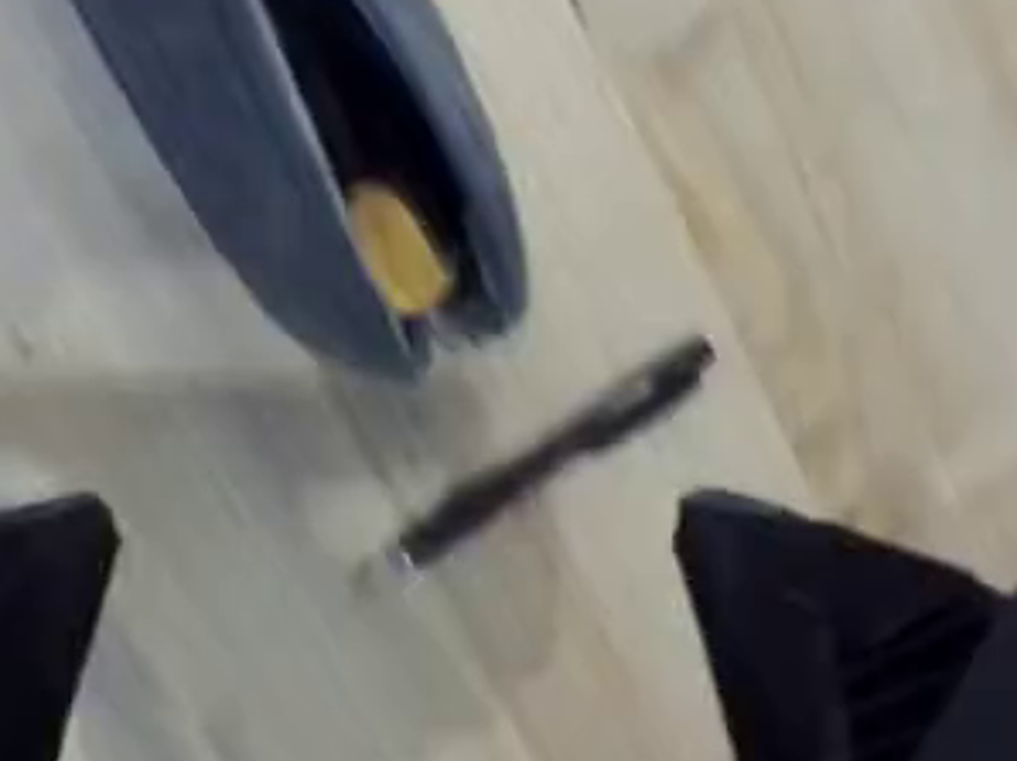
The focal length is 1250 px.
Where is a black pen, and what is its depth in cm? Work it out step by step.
Position in the image: (663, 383)
Opposite edges: (388, 561), (712, 353)
Size in pixels = √((712 - 388)² + (561 - 353)²) = 385 px
Actual size ≈ 13.2 cm
Depth = focal length · actual size / size in pixels = 1250 · 13.2 / 385 = 42.9 cm
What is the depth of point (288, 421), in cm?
40.4
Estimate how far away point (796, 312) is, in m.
0.44
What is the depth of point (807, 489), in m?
0.45
